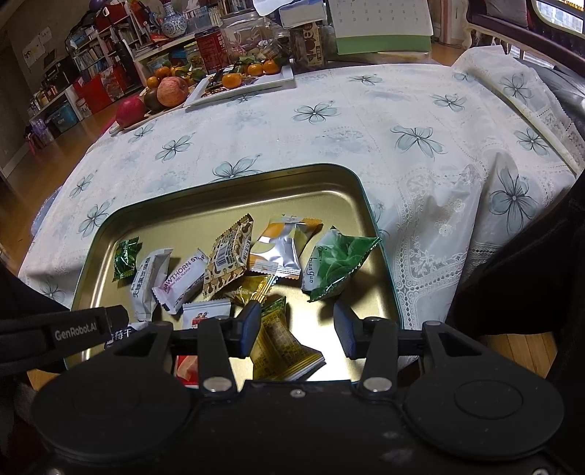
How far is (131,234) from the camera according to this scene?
0.294 meters

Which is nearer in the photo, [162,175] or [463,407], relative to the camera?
[463,407]

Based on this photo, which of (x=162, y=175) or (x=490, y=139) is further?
(x=162, y=175)

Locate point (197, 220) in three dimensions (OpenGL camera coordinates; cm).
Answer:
(-11.5, 2.2, -29.0)

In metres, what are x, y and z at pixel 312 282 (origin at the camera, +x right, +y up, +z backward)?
(0.009, -0.032, -0.207)

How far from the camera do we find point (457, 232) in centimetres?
23.9

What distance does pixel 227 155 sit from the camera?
37.0 cm

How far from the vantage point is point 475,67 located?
43.1 cm

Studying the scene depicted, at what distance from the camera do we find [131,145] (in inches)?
19.04

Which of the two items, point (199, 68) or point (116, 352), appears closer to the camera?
point (116, 352)

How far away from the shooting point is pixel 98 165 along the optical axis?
47.3cm

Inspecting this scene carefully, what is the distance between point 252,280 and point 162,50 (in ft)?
8.766

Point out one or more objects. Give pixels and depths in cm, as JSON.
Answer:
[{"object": "silver-orange sachet", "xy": [280, 249], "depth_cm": 22.8}, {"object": "yellow packet", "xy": [280, 347], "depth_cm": 17.3}, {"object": "green leaf-print packet", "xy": [336, 267], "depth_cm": 18.9}]

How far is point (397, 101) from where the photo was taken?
40.4 centimetres

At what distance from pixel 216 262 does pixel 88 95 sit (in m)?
3.247

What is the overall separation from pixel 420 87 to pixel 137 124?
2.114ft

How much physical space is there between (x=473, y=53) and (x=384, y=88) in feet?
0.996

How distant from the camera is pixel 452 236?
24.2 cm
